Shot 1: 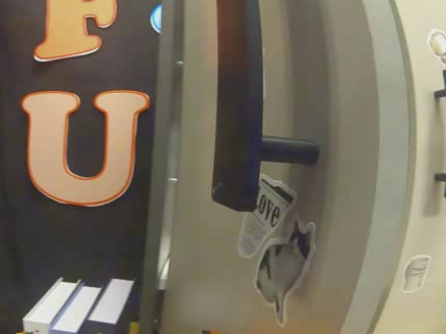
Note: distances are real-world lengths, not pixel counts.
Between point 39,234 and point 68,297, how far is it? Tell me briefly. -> It comes to 44.9 centimeters.
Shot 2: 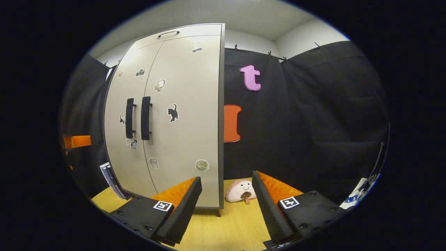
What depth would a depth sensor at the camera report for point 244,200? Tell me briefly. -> That's 52.4 centimeters.
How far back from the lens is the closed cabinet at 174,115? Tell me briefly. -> The camera is 30.6 centimeters from the closed cabinet at 174,115.
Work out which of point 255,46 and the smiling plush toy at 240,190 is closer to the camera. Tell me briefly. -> The smiling plush toy at 240,190 sits closer.
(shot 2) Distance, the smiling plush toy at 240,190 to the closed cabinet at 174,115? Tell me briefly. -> Somewhere around 53.0 centimeters.
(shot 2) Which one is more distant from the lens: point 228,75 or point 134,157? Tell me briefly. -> It would be point 228,75.
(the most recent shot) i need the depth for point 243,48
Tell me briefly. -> Somewhere near 93.2 centimeters.
